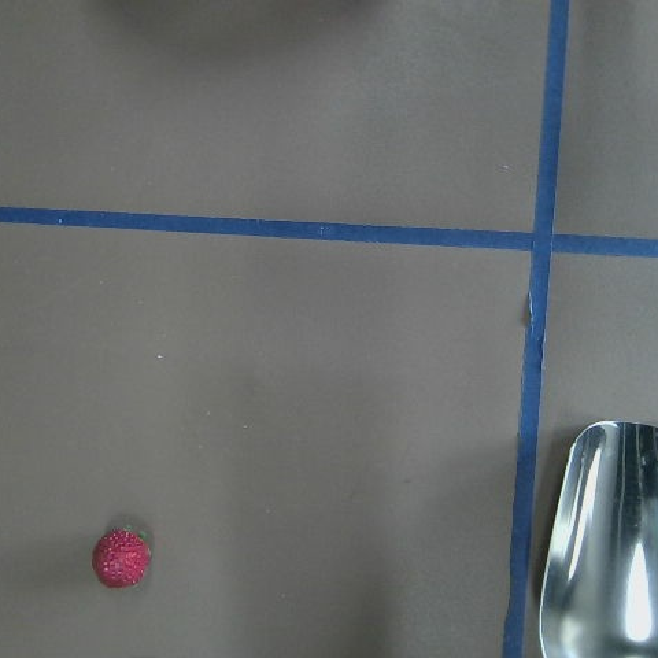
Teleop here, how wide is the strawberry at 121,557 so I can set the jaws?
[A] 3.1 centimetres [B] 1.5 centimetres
[A] 3.1 centimetres
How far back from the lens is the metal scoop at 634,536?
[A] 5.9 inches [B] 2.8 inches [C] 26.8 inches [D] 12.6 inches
[D] 12.6 inches
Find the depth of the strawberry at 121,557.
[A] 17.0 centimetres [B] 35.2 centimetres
[B] 35.2 centimetres
